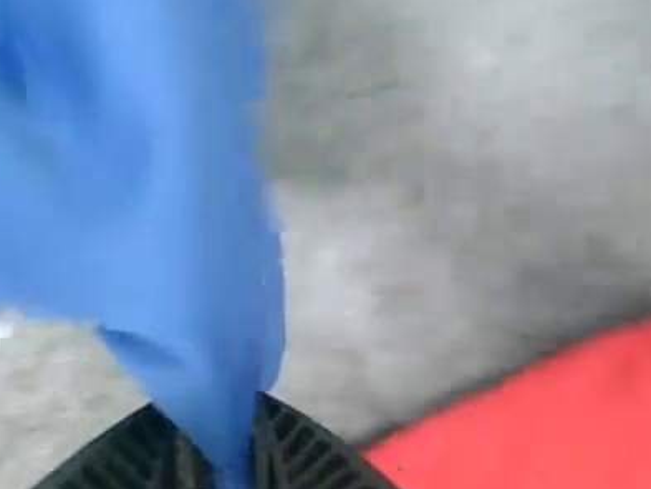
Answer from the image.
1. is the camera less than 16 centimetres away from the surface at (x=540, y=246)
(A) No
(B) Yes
(A) No
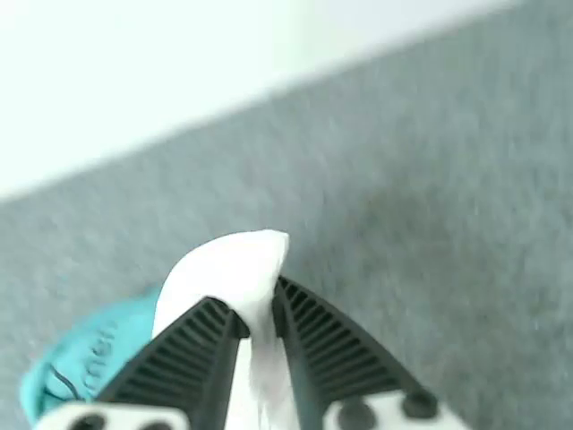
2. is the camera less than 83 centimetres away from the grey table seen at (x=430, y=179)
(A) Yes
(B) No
(A) Yes
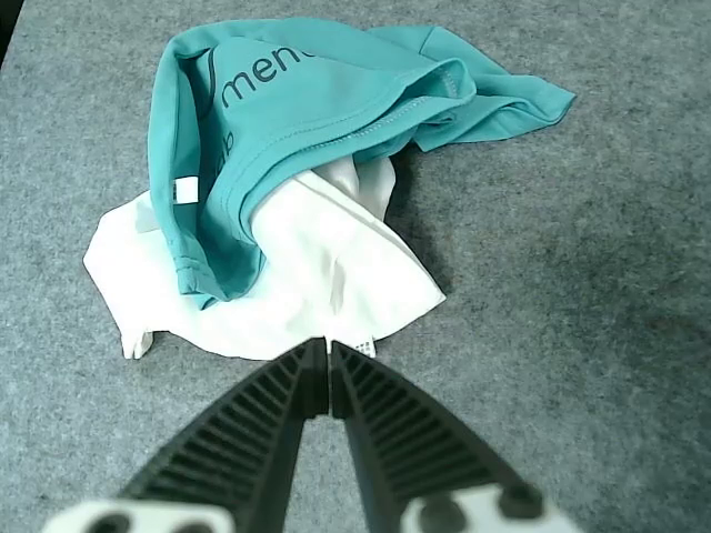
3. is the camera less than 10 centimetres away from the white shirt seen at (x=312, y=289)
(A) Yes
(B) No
(B) No
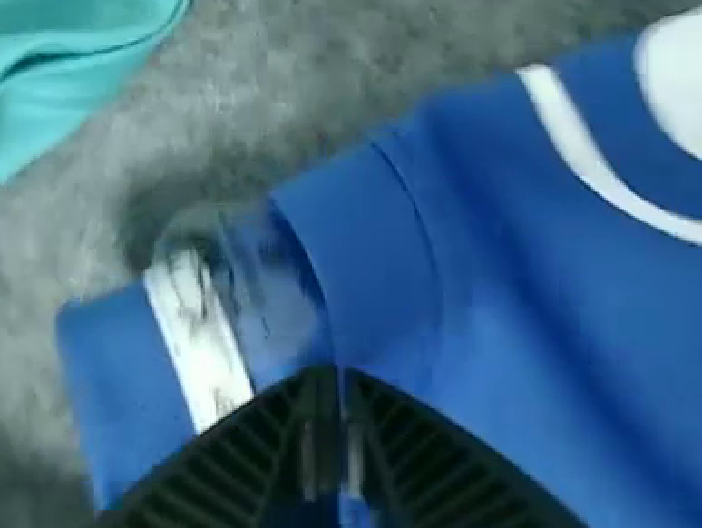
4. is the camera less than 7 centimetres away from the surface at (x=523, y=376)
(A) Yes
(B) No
(B) No
